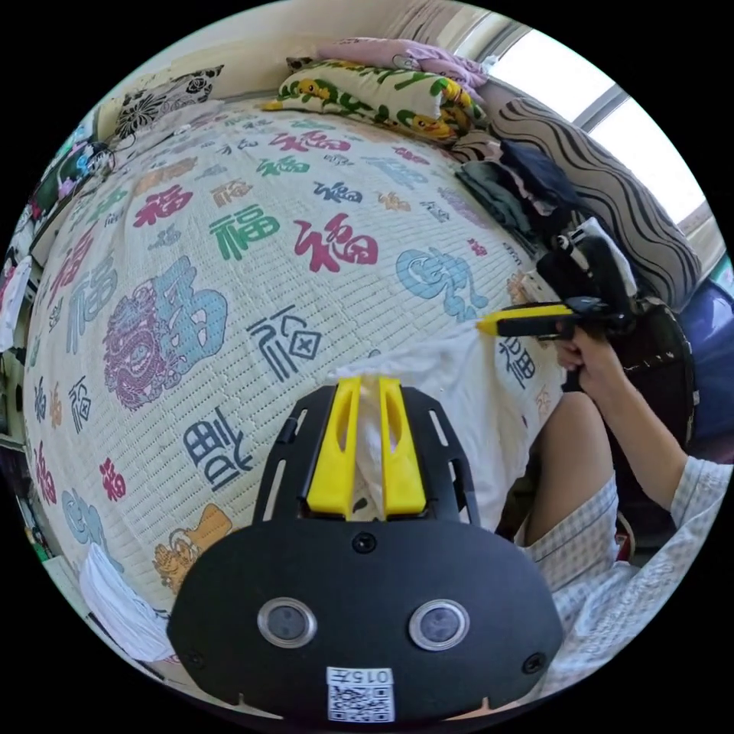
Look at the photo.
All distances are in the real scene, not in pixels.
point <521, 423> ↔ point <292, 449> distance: 11.4 in.
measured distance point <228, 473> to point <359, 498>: 4.6 in.
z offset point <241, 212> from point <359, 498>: 1.3 in.
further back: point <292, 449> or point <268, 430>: Point <268, 430>.
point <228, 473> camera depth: 5.8 in.
